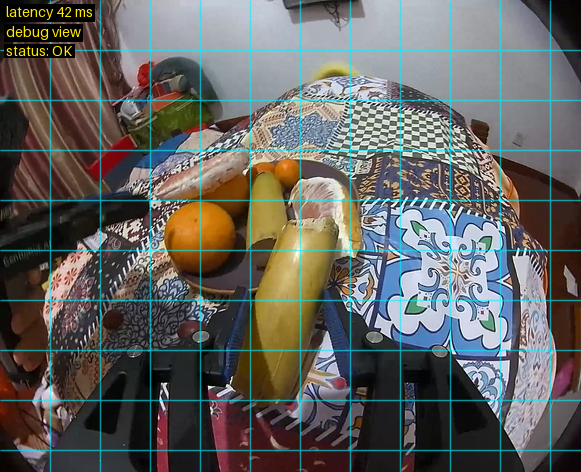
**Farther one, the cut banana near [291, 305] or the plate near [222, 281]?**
The plate.

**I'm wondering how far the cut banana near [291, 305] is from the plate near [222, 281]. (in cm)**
8.0 centimetres.

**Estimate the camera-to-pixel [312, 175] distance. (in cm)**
23.7 centimetres.

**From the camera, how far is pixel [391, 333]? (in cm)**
12.5 centimetres.

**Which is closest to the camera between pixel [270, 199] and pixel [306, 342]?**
Pixel [306, 342].

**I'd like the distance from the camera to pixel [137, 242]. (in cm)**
24.1 centimetres.

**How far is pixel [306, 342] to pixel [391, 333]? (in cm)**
6.2 centimetres.

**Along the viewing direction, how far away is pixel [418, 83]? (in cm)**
85.8 centimetres.

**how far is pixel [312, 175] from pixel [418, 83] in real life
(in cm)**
125.7 centimetres.

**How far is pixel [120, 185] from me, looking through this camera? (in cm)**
88.3 centimetres.

